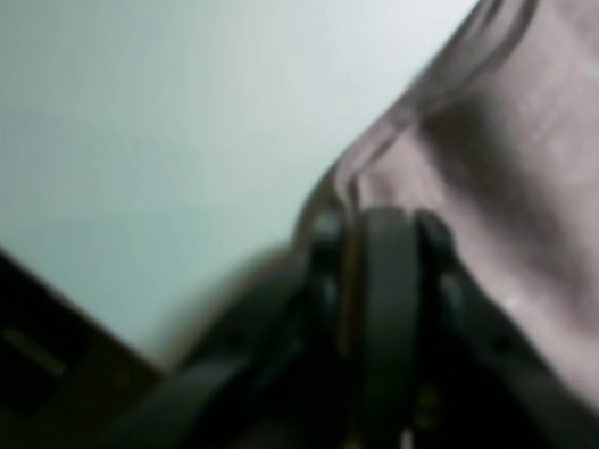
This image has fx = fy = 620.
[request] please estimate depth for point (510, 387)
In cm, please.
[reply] Estimated at 7.4 cm.
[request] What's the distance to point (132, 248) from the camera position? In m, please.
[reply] It's about 0.127 m away.
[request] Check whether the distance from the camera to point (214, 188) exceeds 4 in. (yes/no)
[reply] Yes.
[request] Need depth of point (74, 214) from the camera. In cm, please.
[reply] I'd say 12.6 cm.
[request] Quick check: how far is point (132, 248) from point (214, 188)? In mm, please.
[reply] Somewhere around 20 mm.
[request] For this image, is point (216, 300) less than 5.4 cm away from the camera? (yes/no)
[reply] No.
